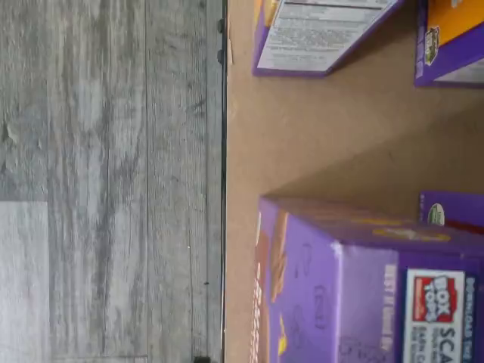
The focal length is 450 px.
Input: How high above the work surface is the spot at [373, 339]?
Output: It's 20.2 cm up.
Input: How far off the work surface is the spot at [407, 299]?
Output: It's 20.2 cm up.
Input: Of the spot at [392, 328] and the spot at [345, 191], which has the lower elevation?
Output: The spot at [345, 191] is lower.
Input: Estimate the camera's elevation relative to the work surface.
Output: The camera is at 29.8 cm.
